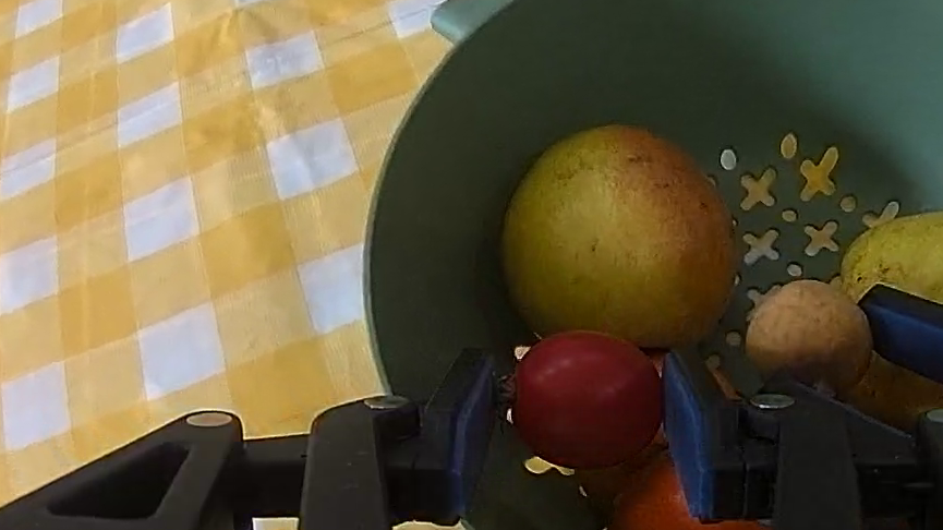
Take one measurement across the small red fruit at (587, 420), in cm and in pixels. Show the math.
Real span ≈ 2.5 cm
Opposite edges: (587, 333), (587, 470)
Span in the image = 470 − 333 = 137 px
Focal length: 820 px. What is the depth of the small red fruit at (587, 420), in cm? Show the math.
Depth = focal length × real span / span in the image = 820 × 2.5 / 137 = 15.0 cm
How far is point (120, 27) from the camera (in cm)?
33.7
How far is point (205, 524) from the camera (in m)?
0.073
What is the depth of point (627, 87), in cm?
24.1
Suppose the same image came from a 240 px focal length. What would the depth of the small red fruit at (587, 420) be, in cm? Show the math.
Depth = focal length × real span / span in the image = 240 × 2.5 / 137 = 4.4 cm
